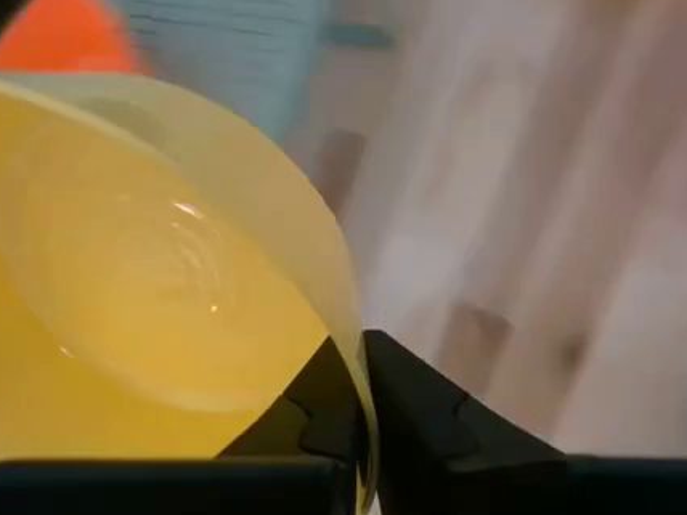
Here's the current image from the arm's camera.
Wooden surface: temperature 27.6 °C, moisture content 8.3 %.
Give me the direct distance from the spot at pixel [536, 470] to the yellow mini bowl at pixel [101, 278].
Answer: ~5.0 inches.
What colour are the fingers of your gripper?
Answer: The fingers of your gripper are black.
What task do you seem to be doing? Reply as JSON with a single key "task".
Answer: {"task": "holding a yellow bowl by its rim, probably to pick it up or move it"}
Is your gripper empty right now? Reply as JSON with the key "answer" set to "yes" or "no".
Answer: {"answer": "no"}
For the yellow mini bowl at pixel [101, 278] and the spot at pixel [673, 174], which is farther from the camera?
Answer: The spot at pixel [673, 174].
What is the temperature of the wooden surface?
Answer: The wooden surface's temperature is 27.6 °C.
